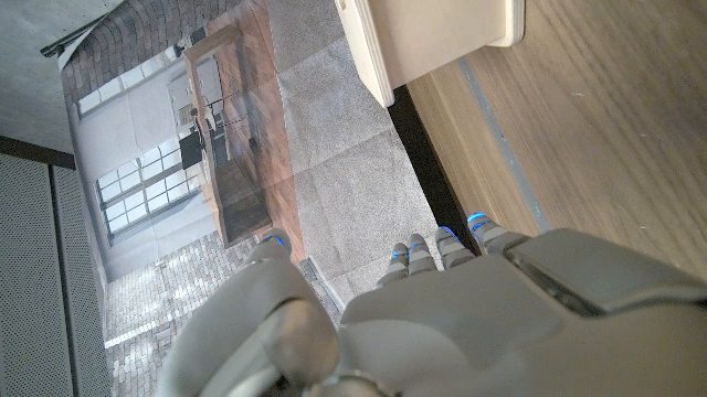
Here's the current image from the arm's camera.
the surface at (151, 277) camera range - 0.567m.
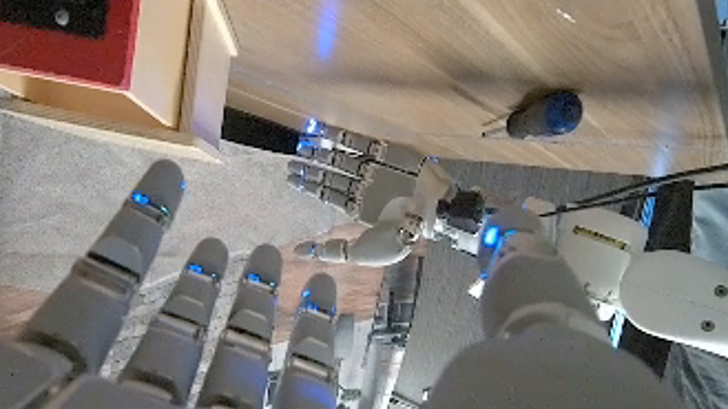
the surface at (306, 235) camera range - 1.041m.
